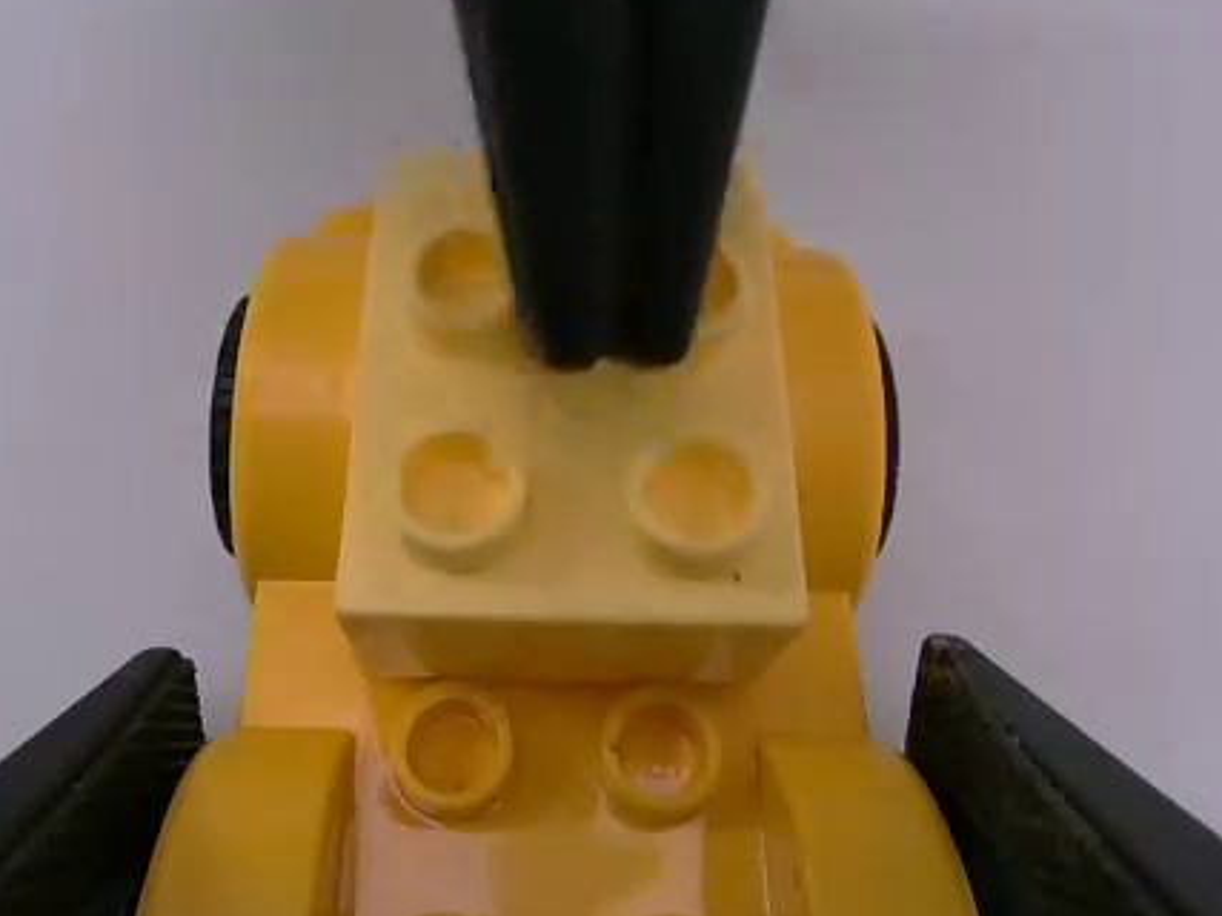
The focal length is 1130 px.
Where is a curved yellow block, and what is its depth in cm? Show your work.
Position in the image: (241, 885)
Edges: (154, 847), (343, 850)
Size in pixels = √((343 - 154)² + (850 - 847)²) = 189 px
Actual size ≈ 1.2 cm
Distance from the camera = focal length · actual size / size in pixels = 1130 · 1.2 / 189 = 7.2 cm
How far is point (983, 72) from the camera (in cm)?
16.1
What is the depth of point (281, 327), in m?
0.090
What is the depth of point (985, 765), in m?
0.076
